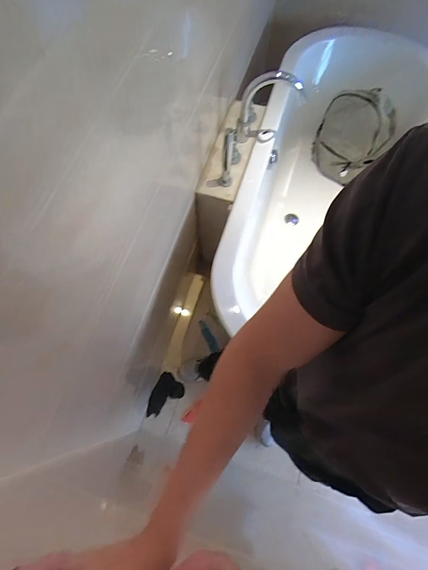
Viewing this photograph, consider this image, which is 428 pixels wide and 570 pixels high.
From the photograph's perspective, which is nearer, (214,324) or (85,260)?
(85,260)

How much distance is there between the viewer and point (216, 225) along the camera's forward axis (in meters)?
1.28

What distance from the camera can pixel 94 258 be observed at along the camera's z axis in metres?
0.78

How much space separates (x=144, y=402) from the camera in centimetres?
132.9

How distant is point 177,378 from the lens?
1371 mm

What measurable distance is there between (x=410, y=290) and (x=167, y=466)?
3.868ft

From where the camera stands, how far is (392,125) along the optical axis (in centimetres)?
134.9

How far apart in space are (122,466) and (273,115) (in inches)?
61.00

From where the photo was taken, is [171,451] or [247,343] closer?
[247,343]

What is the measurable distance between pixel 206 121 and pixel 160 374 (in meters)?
1.08

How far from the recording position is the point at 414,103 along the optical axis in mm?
1336

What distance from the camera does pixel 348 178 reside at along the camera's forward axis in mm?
1473

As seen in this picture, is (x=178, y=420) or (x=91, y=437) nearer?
(x=91, y=437)

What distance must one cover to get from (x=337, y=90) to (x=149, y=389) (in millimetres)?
1581

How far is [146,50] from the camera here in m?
0.97

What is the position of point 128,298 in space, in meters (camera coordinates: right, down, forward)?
(-0.268, 0.043, 0.966)

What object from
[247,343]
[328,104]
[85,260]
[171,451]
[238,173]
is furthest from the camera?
[328,104]

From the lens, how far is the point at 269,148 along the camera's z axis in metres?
1.16

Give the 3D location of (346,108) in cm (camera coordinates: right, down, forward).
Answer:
(55.9, -74.4, 129.4)

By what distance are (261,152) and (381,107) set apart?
0.62 meters

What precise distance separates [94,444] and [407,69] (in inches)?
76.51

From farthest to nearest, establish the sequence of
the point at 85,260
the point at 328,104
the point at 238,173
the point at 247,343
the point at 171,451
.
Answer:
the point at 328,104 → the point at 171,451 → the point at 238,173 → the point at 85,260 → the point at 247,343

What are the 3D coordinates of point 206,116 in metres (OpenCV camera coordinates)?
(-0.028, -0.654, 1.191)
